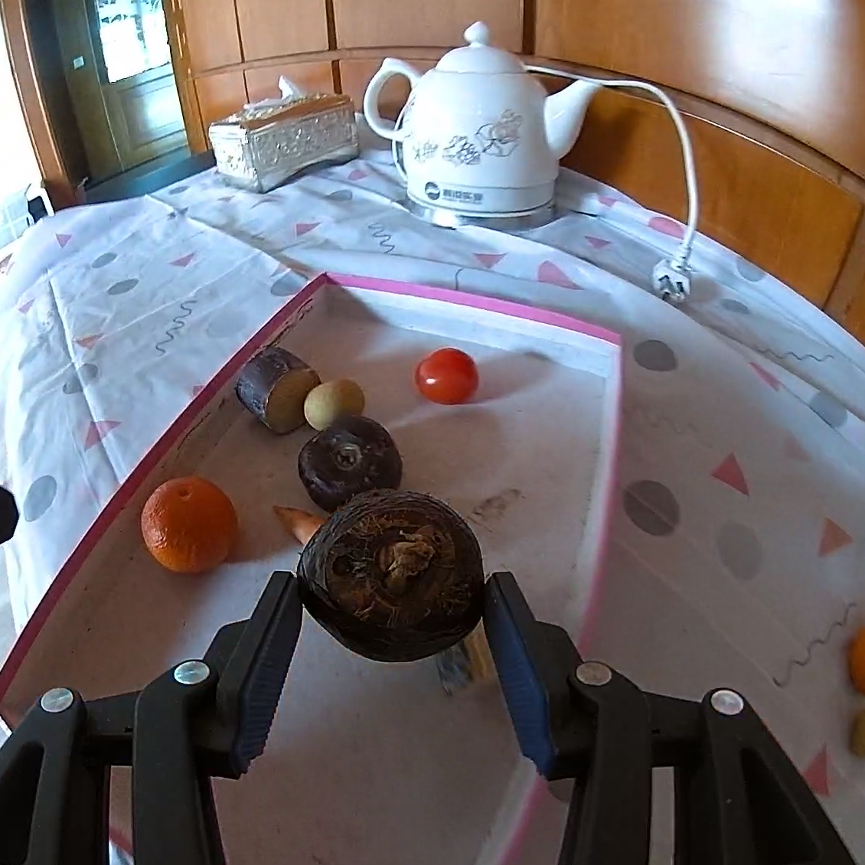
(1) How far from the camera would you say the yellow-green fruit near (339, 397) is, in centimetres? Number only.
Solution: 21
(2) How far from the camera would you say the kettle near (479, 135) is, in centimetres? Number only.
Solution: 31
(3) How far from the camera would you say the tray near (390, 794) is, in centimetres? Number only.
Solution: 13
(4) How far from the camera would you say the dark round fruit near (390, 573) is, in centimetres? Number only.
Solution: 11
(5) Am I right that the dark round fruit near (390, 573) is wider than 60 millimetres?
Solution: No.
